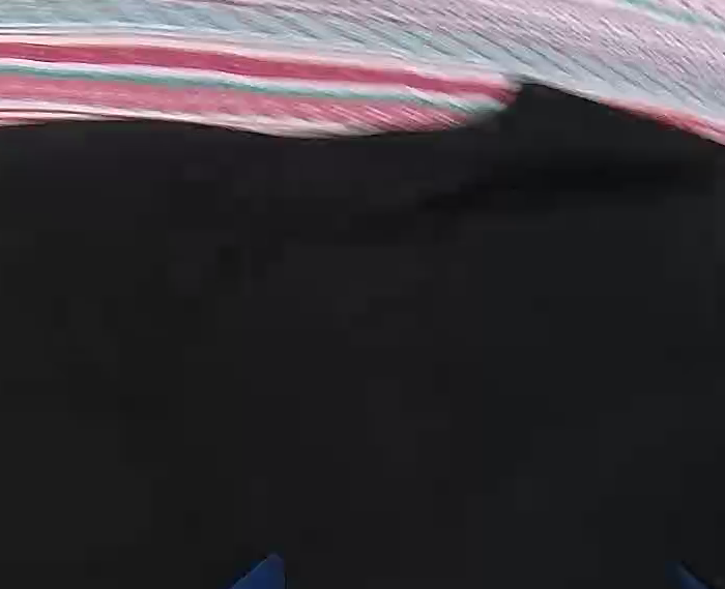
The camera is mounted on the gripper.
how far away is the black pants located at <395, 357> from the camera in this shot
18.7 centimetres.
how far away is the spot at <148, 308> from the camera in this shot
18.7 centimetres.
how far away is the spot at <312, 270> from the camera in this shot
20.2 centimetres.
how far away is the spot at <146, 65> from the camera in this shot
27.9 centimetres.
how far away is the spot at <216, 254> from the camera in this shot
20.4 centimetres.
